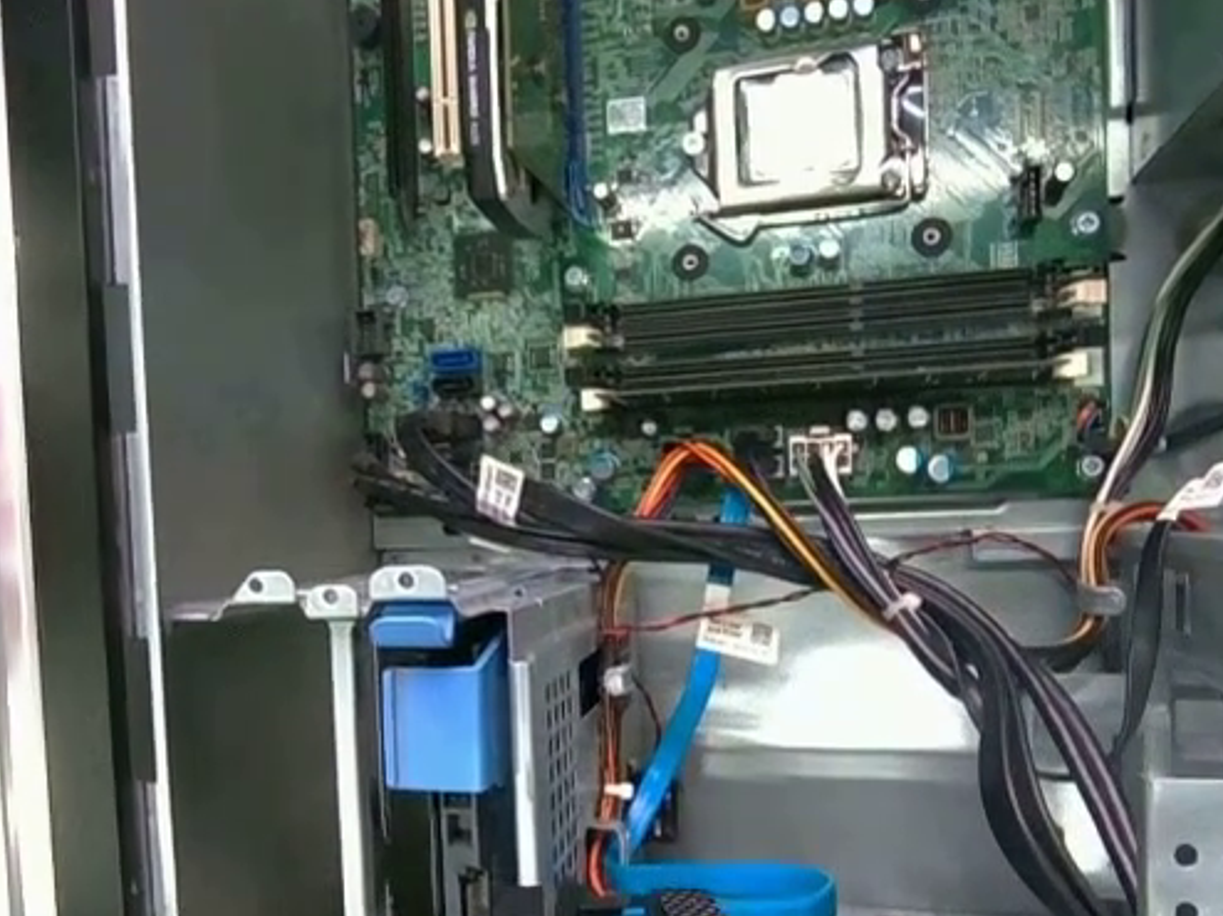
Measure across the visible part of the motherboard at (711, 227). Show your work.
True span ~ 24.6 cm
Edges: (360, 227), (1115, 227)
Apparent span = 1115 - 360 = 755 px
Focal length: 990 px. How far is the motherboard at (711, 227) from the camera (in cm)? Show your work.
Distance from the camera = focal length * true span / apparent span = 990 * 24.6 / 755 = 32.3 cm
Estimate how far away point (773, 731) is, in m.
0.34
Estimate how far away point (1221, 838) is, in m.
0.16
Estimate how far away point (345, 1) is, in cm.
36.0
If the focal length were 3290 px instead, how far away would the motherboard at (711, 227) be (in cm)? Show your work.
Distance from the camera = focal length * true span / apparent span = 3290 * 24.6 / 755 = 107.2 cm
